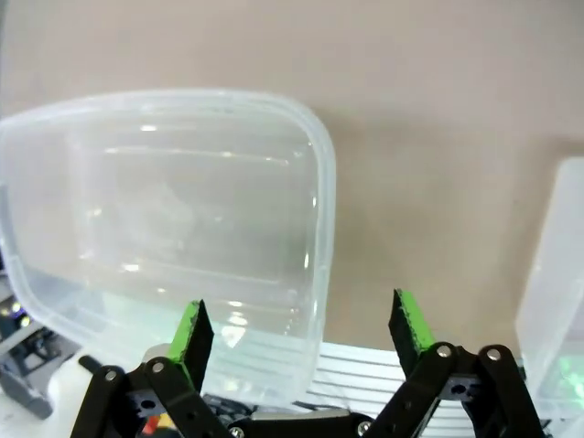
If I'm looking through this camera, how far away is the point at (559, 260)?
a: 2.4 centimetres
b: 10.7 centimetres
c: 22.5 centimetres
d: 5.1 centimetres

c: 22.5 centimetres

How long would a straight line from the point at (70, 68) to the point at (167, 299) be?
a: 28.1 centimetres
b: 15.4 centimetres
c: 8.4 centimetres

a: 28.1 centimetres

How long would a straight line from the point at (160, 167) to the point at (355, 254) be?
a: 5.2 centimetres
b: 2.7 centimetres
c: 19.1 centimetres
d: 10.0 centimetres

c: 19.1 centimetres

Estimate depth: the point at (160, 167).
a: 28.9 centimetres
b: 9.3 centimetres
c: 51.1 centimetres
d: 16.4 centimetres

a: 28.9 centimetres

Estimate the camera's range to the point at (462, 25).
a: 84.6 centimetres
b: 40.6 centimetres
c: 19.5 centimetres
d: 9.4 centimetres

c: 19.5 centimetres

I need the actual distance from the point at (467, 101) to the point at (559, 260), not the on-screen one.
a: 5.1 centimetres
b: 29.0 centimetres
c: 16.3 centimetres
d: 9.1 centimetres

c: 16.3 centimetres

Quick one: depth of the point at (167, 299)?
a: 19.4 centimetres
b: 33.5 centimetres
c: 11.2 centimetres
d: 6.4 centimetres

b: 33.5 centimetres

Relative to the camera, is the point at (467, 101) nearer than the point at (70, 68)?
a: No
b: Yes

b: Yes

